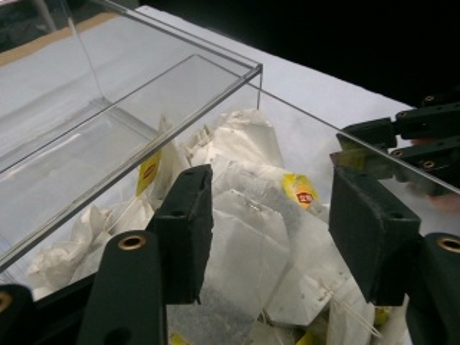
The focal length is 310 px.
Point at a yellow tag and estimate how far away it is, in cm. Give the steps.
Pixel: (298, 184)
Endpoints: (285, 174), (312, 200)
Apparent size = √((312 - 285)² + (200 - 174)²) = 37 px
True size ≈ 2.0 cm
Distance = focal length · true size / apparent size = 310 · 2.0 / 37 = 16.8 cm
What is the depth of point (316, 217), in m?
0.123
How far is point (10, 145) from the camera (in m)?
0.267
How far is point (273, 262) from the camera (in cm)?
11.0
